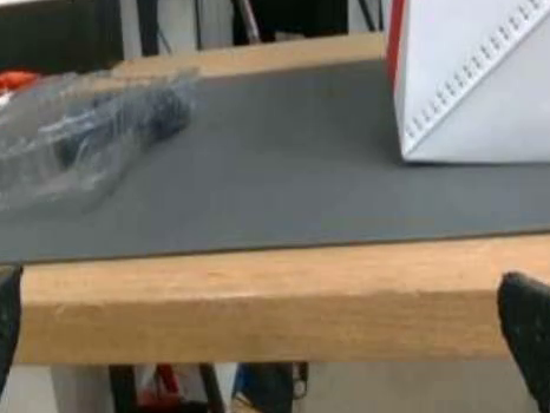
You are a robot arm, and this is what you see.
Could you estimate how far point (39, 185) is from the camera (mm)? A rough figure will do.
290 millimeters.

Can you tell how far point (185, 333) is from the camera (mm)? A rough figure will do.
212 millimeters.

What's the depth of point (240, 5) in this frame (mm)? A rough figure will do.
2652 millimeters.

